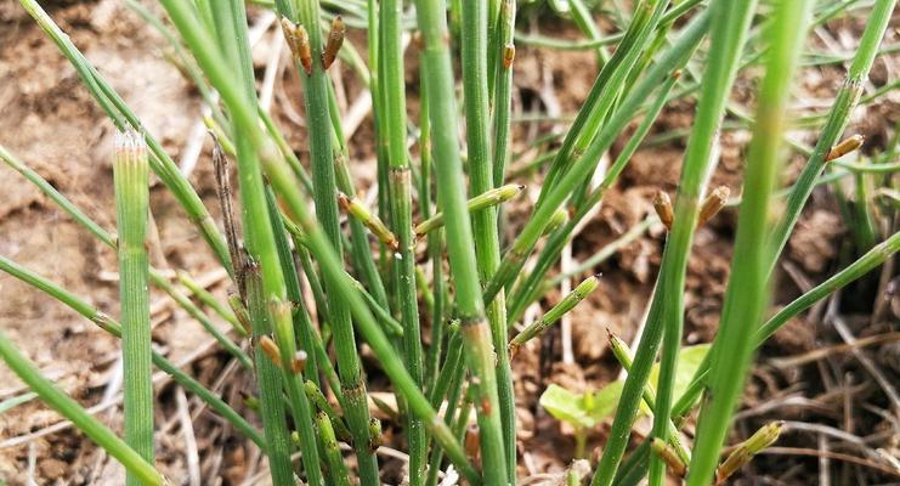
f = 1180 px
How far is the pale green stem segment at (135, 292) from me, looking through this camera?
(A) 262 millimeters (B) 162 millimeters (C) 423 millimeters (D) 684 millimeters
B
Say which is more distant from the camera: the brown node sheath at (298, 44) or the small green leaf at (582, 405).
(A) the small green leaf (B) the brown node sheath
A
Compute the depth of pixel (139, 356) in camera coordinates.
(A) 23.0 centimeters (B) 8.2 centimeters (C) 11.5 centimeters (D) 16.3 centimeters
D
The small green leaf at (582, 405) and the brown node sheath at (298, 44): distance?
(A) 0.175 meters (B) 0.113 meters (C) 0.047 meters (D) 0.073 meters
B
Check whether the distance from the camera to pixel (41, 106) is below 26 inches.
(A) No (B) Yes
B
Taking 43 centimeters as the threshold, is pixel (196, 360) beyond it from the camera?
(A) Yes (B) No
B
